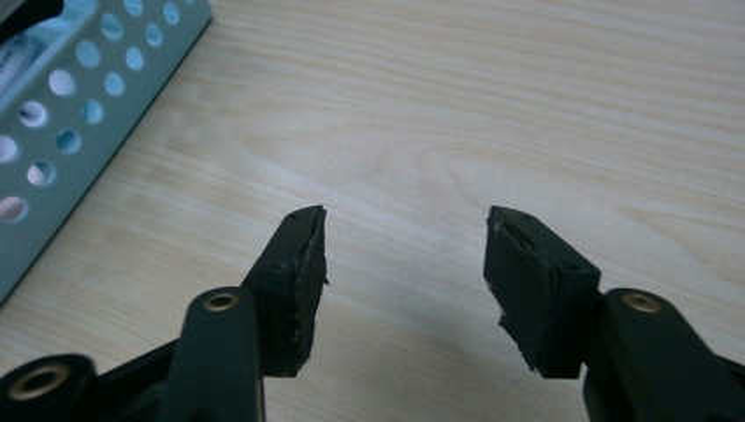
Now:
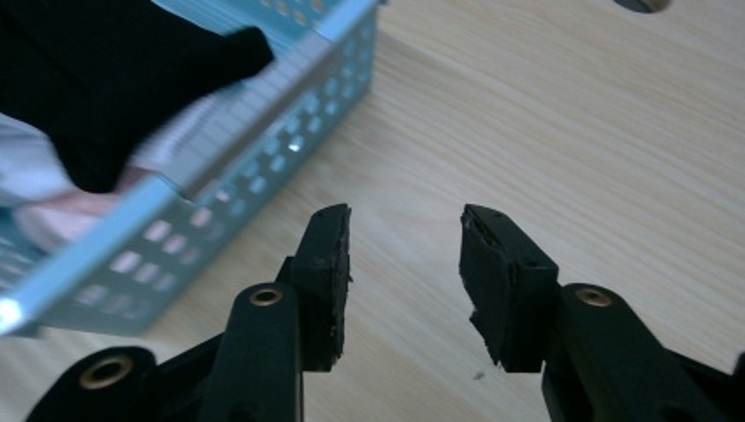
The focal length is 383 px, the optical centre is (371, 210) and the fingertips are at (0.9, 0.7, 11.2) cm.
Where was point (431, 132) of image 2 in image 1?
[293, 44]
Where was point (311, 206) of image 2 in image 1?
[165, 159]
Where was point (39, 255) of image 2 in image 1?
out of view
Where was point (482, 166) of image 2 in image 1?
[359, 62]
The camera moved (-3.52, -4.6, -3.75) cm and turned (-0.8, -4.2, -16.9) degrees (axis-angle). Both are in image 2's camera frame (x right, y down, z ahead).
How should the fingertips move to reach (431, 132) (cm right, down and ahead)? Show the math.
Same point in image 1: (293, 44)
Lens distortion: small
Without the rotation = (293, 44) rotated by (0.8, 4.2, 16.9) degrees = (373, 27)
Shift in y = 27 - 132 = -105 px
Pixels from centre = 27 - 210 = -183 px
Depth = (focal length * move down - pixels from centre * move ahead) / shift = (383 * (-4.6) - (-183) * (-3.75)) / (-105) = (-1761.8 - 686.25) / (-105) = -2448.05 / (-105) = 23.3 cm
Right of the camera = (x - centre x) * depth / focal length = (431 - 371) * 23.3 / 383 = 3.7 cm
Down from the camera = (y - centre y) * depth / focal length = (132 - 210) * 23.3 / 383 = -4.7 cm
From the fingertips = (right, down, depth) - fingertips = (3.7, -4.7, 23.3) - (0.9, 0.7, 11.2) = (2.8, -5.4, 12.1) cm
Between the fingers? no
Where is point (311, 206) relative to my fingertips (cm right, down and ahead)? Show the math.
Same point in image 1: (165, 159)
Lens distortion: small
Without the rotation = (165, 159) rotated by (0.8, 4.2, 16.9) degrees = (222, 103)
Shift in y = 103 - 206 = -103 px
Pixels from centre = 103 - 210 = -107 px
Depth = (focal length * move down - pixels from centre * move ahead) / shift = (383 * (-4.6) - (-107) * (-3.75)) / (-103) = (-1761.8 - 401.25) / (-103) = -2163.05 / (-103) = 21.0 cm
Right of the camera = (x - centre x) * depth / focal length = (311 - 371) * 21.0 / 383 = -3.3 cm
Down from the camera = (y - centre y) * depth / focal length = (206 - 210) * 21.0 / 383 = -0.2 cm
From the fingertips = (right, down, depth) - fingertips = (-3.3, -0.2, 21.0) - (0.9, 0.7, 11.2) = (-4.2, -0.9, 9.8) cm
Between the fingers? no
